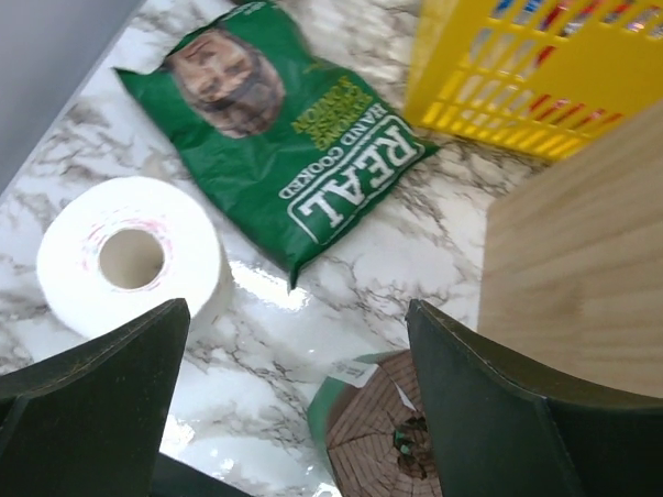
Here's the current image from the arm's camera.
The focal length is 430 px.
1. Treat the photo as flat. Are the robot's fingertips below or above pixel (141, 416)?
In the photo, the robot's fingertips are above pixel (141, 416).
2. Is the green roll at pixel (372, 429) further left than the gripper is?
no
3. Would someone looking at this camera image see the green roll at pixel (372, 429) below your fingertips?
Yes.
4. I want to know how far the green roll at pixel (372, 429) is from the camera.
Relative to the camera, the green roll at pixel (372, 429) sits at a depth of 10 in.
